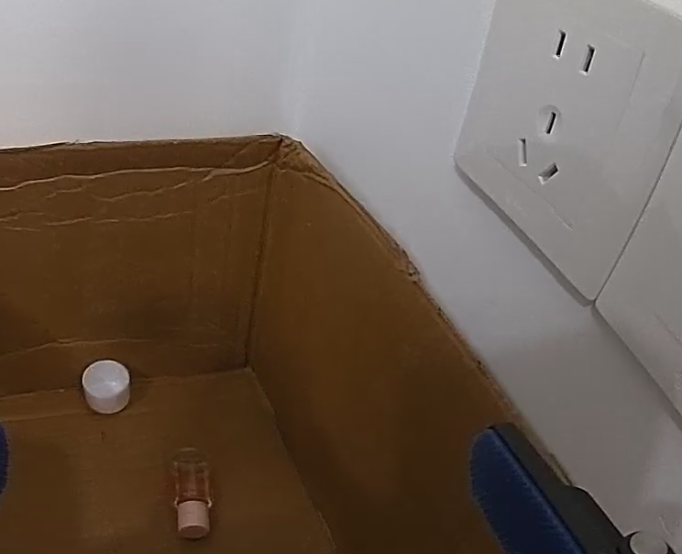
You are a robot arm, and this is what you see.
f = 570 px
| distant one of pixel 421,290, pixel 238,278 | pixel 238,278 |
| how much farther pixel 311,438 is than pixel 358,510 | 56 millimetres |
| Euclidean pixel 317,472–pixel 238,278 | 150 millimetres |
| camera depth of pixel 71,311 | 365 millimetres |
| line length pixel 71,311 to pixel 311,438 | 190 millimetres |
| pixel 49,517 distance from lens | 315 millimetres |
